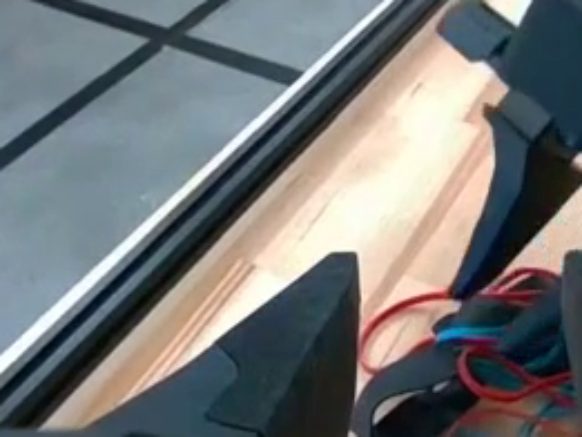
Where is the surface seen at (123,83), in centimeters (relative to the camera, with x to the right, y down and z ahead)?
(-44.4, -36.9, 202.7)

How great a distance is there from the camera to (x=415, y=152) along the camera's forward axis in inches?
15.94

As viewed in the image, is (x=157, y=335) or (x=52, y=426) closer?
(x=52, y=426)

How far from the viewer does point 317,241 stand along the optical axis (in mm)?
372

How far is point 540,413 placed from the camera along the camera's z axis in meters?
0.282

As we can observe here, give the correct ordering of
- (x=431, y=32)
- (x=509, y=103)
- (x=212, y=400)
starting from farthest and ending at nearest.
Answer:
1. (x=431, y=32)
2. (x=509, y=103)
3. (x=212, y=400)

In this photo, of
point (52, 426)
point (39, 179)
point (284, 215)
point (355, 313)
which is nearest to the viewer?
point (355, 313)

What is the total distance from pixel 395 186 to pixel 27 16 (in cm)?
225.2

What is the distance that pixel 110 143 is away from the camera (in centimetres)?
185.6

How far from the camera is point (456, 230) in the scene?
0.360 metres

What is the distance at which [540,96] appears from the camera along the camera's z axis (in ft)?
0.675

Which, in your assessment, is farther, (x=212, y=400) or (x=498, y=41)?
(x=498, y=41)

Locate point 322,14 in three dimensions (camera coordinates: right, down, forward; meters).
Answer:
(0.095, -0.604, 2.113)

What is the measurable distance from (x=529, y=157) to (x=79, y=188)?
1608 mm

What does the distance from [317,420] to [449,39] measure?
0.229 m

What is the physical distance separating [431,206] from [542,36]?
182 mm

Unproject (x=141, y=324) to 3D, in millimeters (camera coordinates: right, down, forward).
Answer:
(-68, 49, 356)

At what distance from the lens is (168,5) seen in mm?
2291

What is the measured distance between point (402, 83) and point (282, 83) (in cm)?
148.8

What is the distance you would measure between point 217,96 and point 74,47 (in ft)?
1.816

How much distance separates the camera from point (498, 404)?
0.950 ft

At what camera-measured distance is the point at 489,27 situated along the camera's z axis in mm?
263

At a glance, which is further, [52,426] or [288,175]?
[288,175]
